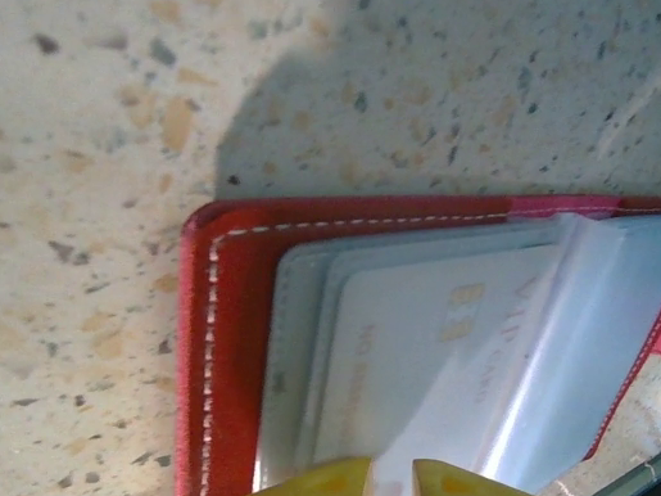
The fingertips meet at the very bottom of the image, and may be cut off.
The distance separating the red card holder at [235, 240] from the fingertips is 55 mm.
